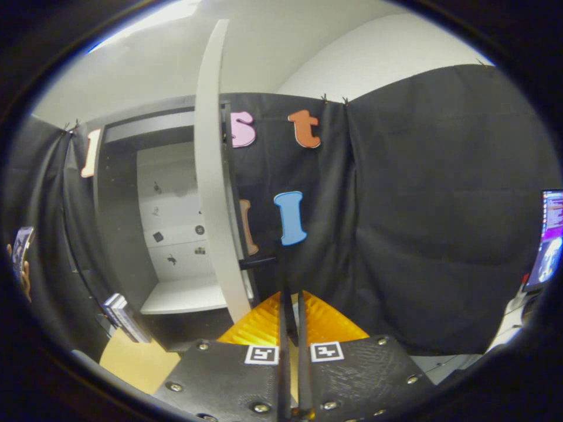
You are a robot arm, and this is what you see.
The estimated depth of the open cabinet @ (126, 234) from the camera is 0.468 metres.
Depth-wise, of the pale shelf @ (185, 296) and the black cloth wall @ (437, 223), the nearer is the pale shelf.
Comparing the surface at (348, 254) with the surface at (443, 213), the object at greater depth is the surface at (348, 254).
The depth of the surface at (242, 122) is 0.955 metres.
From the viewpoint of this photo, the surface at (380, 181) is 1.027 metres away.
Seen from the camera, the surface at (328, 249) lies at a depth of 1.169 metres.
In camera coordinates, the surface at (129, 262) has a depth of 0.434 metres.
